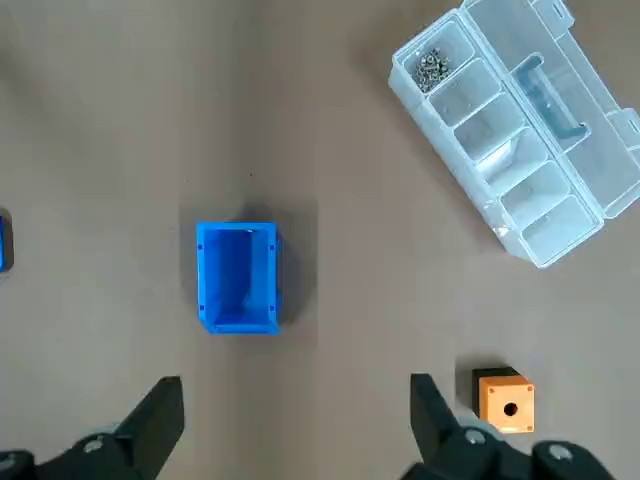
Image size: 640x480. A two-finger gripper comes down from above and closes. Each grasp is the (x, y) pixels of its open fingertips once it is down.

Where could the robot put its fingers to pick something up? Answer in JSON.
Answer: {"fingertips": [[263, 277], [286, 276]]}

